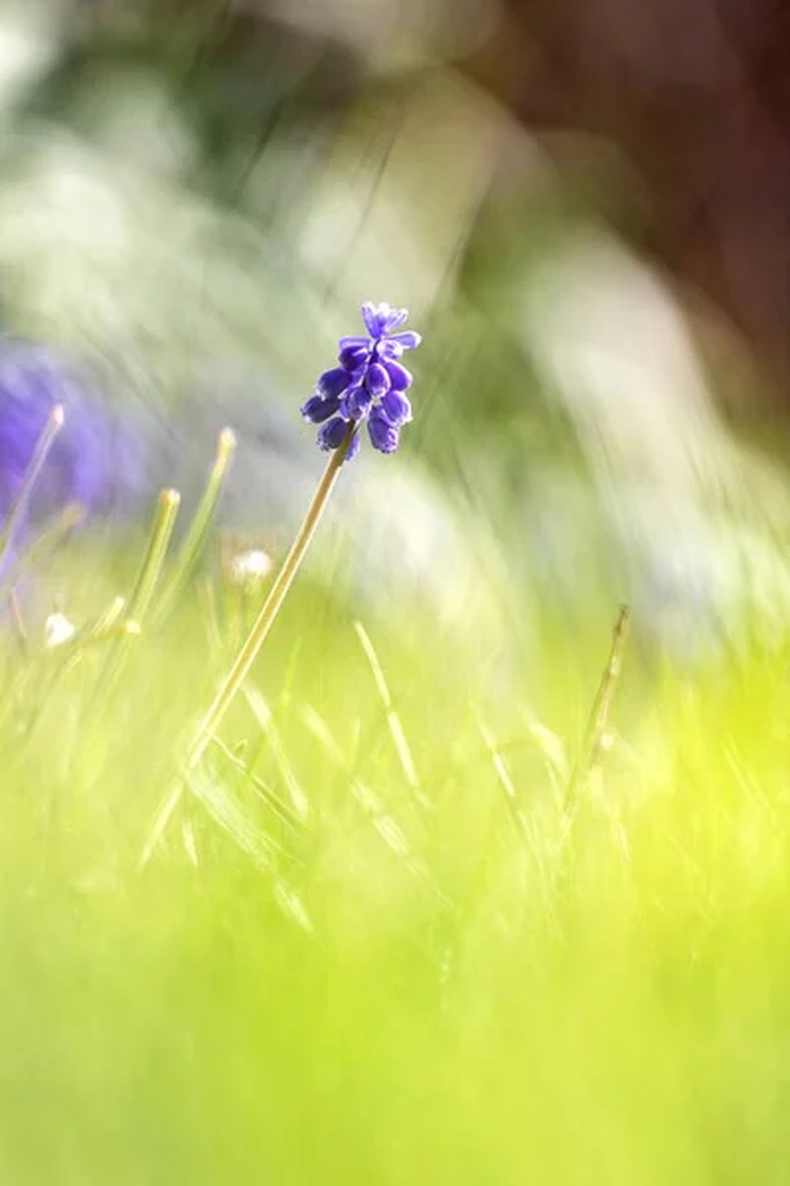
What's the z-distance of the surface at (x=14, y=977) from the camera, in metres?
Roughly 0.322 m.
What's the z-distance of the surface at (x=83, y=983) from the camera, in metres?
Roughly 0.324 m.
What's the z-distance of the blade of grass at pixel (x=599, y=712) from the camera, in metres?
Roughly 0.506 m.
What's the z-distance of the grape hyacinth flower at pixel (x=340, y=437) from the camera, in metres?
Roughly 0.453 m.
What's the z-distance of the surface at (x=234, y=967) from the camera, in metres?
Roughly 0.331 m.
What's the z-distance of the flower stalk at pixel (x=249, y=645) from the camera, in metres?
Roughly 0.425 m.
